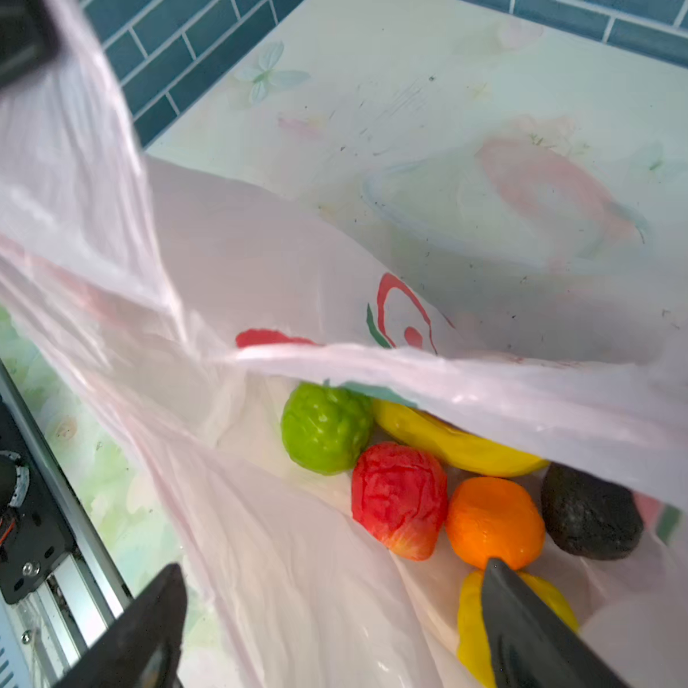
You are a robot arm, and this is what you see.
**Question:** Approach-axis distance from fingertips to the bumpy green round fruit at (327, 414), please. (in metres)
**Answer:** 0.168

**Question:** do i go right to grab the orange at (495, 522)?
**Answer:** yes

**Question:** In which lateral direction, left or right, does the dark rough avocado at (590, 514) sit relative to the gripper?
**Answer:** right

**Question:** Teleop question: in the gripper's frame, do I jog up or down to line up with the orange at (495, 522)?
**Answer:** down

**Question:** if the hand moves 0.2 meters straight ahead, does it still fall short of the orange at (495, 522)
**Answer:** no

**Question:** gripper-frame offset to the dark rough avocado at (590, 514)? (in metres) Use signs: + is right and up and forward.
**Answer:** (0.164, -0.100, 0.110)

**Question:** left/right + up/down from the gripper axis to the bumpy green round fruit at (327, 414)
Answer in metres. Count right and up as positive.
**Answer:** (0.002, -0.071)

